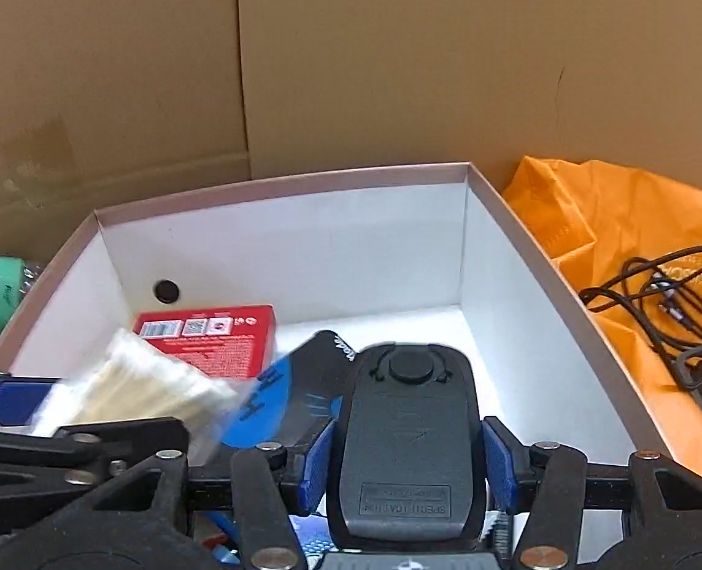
Q: Estimate how far from the lens the spot at [275, 504] is. Roughly is fine.
A: It's 0.07 m away.
Q: What is the depth value of the spot at [222, 257]? Roughly is fine.
A: Depth: 0.31 m.
Q: I want to know how far the spot at [216, 129] is from the camera. Roughly is fine.
A: Close to 0.28 m.
Q: Along the viewing direction, how far away is the spot at [34, 209]? Roughly is fine.
A: About 0.29 m.
Q: Camera distance of the spot at [415, 258]? Roughly is fine.
A: That's 0.32 m.
Q: Find the depth of the spot at [304, 148]. Roughly is fine.
A: Its depth is about 0.29 m.
